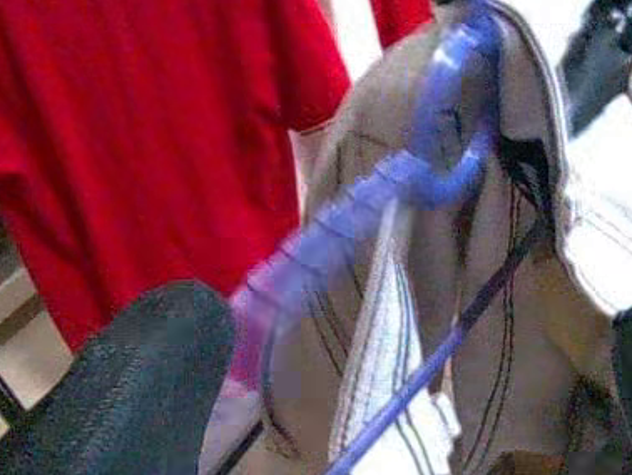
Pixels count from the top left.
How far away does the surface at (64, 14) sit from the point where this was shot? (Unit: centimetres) 59.2
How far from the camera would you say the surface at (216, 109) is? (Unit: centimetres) 67.1
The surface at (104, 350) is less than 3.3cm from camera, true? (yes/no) no
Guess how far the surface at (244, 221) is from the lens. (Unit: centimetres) 75.9
